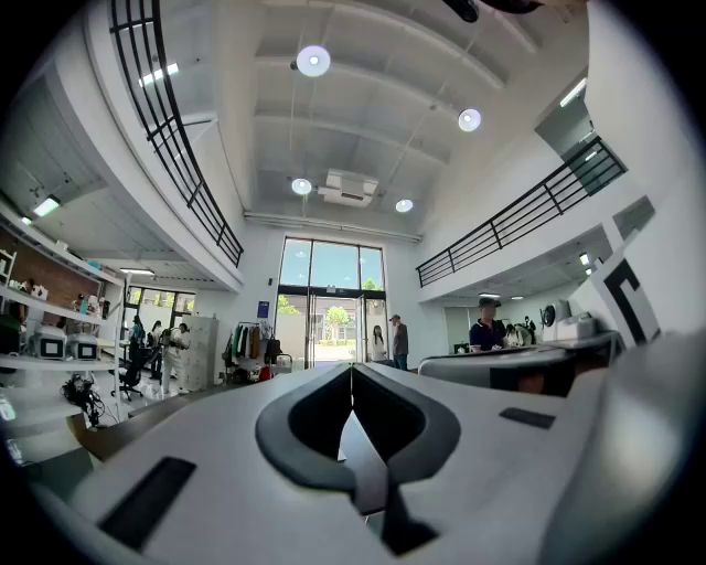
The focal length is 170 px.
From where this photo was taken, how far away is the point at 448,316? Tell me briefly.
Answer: The range from the camera to the point at 448,316 is 555.8 cm.
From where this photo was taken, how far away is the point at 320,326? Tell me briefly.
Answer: The range from the camera to the point at 320,326 is 471.3 cm.
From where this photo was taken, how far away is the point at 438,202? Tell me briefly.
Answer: The range from the camera to the point at 438,202 is 473.7 cm.
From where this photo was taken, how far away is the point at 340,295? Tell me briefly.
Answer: The range from the camera to the point at 340,295 is 506.8 cm.
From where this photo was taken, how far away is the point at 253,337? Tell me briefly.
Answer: The range from the camera to the point at 253,337 is 347.3 cm.
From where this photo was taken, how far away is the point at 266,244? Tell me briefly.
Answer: The range from the camera to the point at 266,244 is 467.2 cm.
